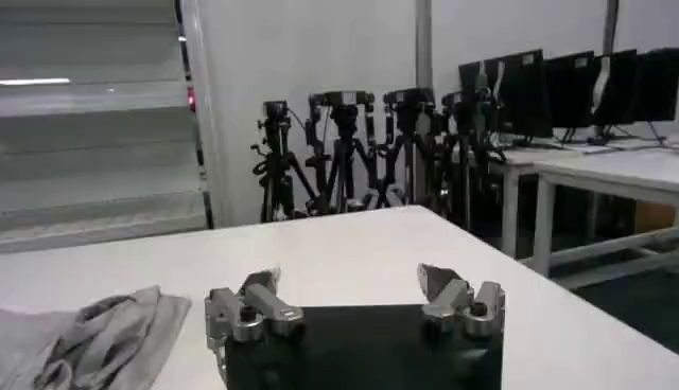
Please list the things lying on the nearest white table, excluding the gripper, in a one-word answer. Cloth
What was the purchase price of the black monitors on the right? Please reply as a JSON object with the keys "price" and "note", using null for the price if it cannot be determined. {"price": null, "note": "The purchase price cannot be determined from the photo."}
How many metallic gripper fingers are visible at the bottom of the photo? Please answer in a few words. Two gripper fingers
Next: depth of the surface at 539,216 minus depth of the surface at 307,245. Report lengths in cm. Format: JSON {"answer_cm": 64.8}
